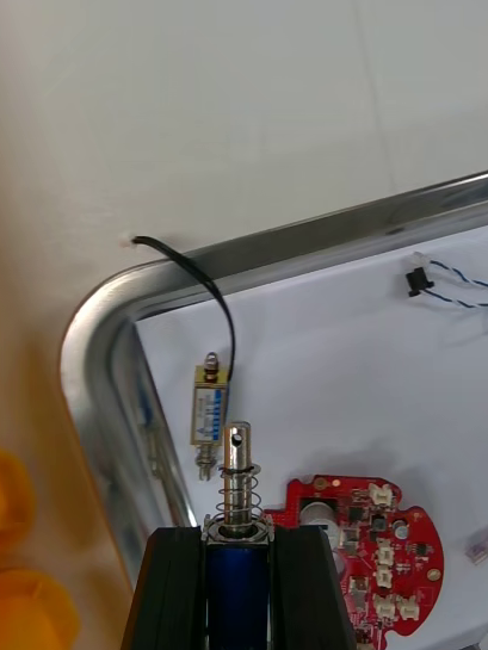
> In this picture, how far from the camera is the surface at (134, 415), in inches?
7.5 in
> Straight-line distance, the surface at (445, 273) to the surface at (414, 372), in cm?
4.7 cm
